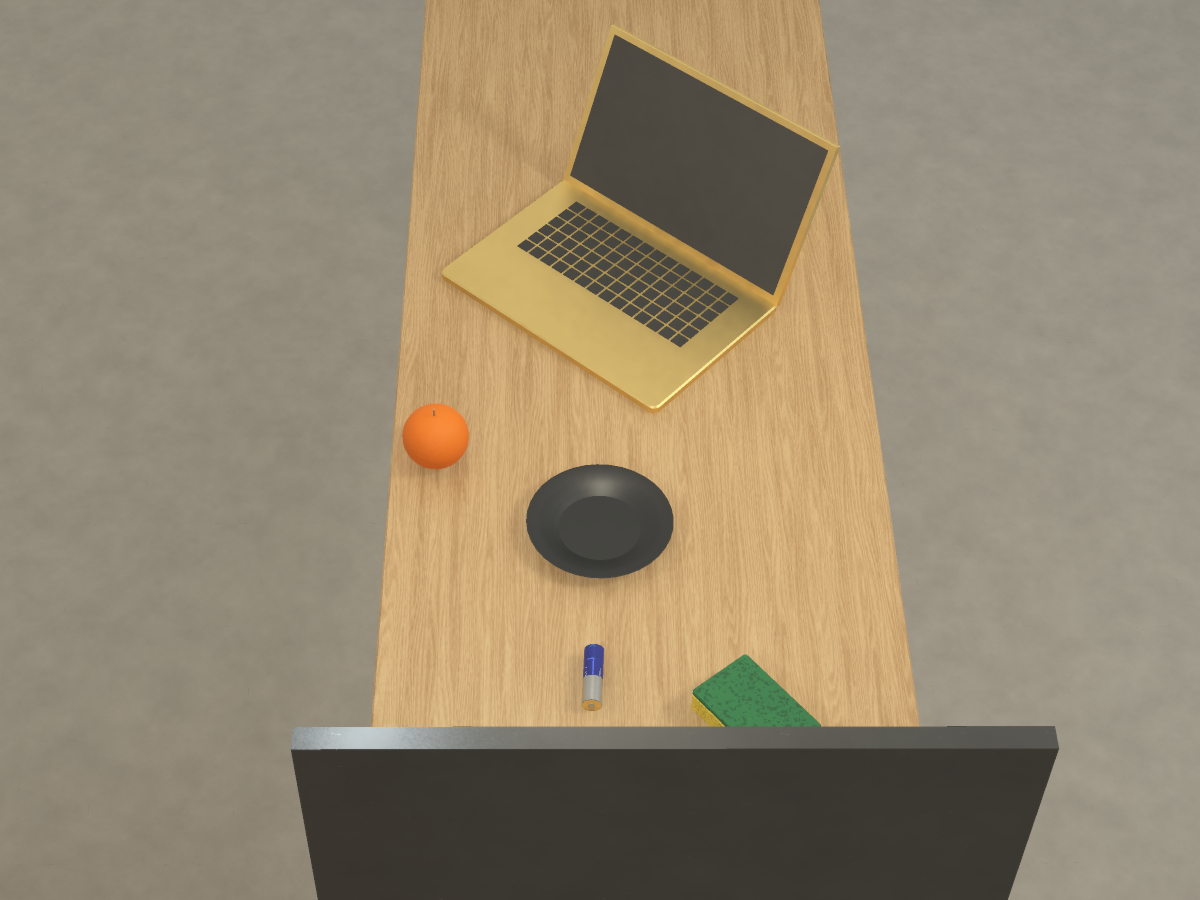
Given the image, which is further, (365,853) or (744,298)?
(744,298)

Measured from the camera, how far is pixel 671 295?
2449mm

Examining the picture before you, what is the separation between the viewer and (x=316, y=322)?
145.80 inches

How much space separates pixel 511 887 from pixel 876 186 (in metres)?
2.545

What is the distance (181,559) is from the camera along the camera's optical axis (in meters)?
3.333

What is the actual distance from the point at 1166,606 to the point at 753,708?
1.488 metres

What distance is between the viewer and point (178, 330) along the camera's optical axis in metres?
3.684

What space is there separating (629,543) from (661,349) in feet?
0.958

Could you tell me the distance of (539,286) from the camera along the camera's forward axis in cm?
245.7

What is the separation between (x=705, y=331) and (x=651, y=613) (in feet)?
1.372

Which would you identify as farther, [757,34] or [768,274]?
[757,34]

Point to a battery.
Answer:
(592, 677)

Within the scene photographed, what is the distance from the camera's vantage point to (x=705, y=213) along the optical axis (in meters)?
2.471

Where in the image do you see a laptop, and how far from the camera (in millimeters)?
(656, 227), 2520 millimeters

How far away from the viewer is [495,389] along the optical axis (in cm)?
235.8

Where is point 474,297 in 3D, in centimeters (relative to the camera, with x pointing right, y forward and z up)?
(-15.3, 245.0, 18.6)

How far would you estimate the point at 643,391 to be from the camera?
2344mm

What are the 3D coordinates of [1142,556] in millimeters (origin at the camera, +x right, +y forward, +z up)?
(908, 3370, -178)

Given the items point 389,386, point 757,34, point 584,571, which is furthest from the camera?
point 389,386
